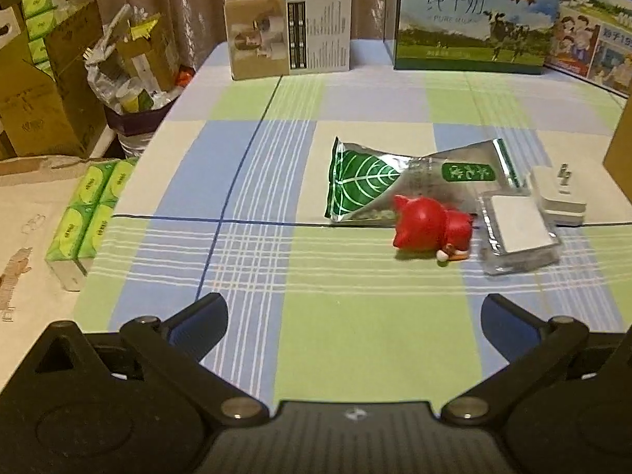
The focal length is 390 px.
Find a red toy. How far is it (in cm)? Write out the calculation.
Location: (427, 226)
Edge pixels: (397, 223), (470, 235)
Apparent size = sqrt((470 - 397)^2 + (235 - 223)^2) = 74 px
Physical size ≈ 6.3 cm
Distance = focal length * physical size / apparent size = 390 * 6.3 / 74 = 33.2 cm
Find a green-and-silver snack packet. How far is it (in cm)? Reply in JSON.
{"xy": [366, 179], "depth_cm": 35.1}
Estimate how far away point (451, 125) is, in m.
0.48
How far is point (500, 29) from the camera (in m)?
0.54
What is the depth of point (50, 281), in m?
0.57
